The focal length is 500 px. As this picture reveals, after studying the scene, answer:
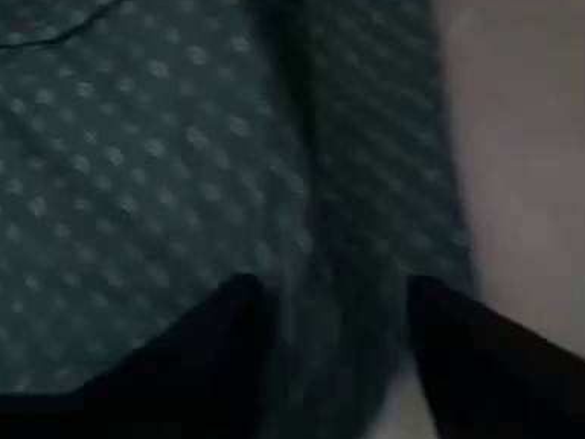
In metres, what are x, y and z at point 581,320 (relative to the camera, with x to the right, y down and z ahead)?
(0.081, 0.028, 0.140)

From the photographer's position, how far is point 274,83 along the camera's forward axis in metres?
0.136

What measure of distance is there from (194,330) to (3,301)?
9.2 cm

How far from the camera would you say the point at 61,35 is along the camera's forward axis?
15.1 cm

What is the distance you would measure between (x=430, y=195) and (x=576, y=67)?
0.210 ft

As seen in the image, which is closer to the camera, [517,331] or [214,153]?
[517,331]

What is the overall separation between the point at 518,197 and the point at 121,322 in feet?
0.395

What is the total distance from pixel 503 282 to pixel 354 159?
0.188 ft

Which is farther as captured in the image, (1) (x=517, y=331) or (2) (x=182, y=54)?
(2) (x=182, y=54)

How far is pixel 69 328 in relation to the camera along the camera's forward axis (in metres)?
0.132

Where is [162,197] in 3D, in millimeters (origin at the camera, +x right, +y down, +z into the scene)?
(-36, -6, 136)

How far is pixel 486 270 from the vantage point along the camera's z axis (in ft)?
0.483

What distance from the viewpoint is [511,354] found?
0.070 metres

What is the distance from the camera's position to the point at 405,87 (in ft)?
0.497

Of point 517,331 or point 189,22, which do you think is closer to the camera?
point 517,331

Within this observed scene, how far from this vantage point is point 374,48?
15.4 cm

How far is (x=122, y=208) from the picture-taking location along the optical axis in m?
0.139

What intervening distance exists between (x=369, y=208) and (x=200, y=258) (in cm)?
4.9

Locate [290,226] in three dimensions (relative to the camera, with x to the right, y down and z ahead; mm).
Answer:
(-1, 2, 123)

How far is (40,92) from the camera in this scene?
0.495 ft

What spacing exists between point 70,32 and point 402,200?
0.374 feet
